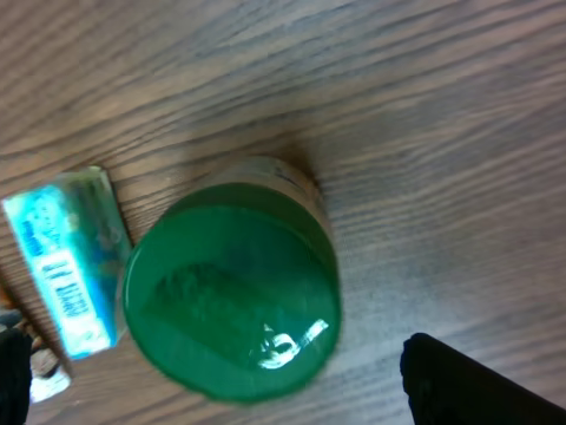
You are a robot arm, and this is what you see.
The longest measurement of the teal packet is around 2.8 in.
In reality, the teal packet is 1.9 in wide.
